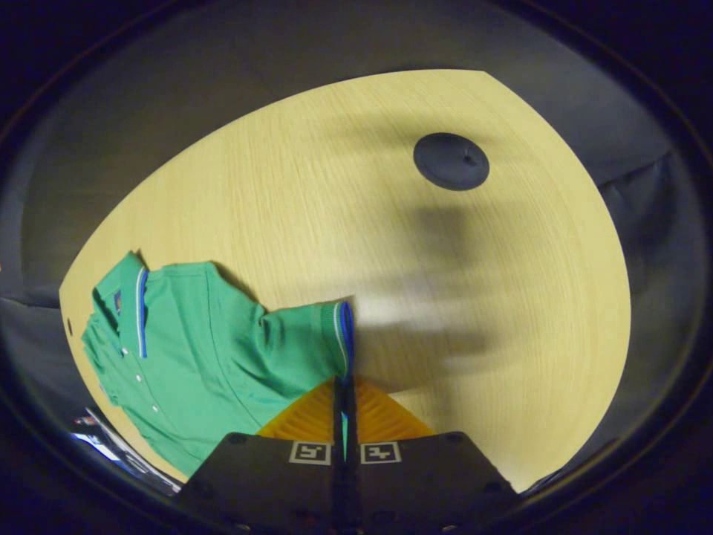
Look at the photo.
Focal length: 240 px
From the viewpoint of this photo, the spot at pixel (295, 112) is 0.167m away.
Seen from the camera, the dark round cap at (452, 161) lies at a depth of 0.140m.
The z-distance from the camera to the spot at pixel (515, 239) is 0.129m.
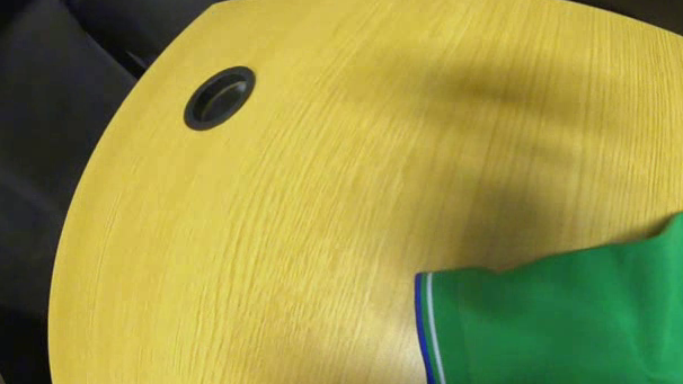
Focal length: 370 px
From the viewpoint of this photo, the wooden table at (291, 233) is 0.171m away.
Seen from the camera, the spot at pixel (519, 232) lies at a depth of 0.134m.
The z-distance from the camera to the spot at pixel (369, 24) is 0.217m.
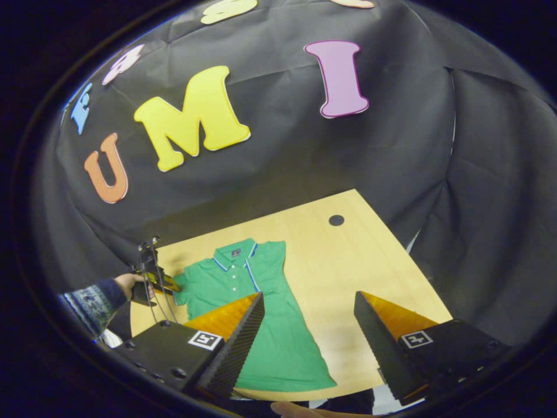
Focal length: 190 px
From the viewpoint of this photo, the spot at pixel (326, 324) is 0.343m away.
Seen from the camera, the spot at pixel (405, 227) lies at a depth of 0.733m.
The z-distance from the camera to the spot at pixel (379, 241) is 0.488m.
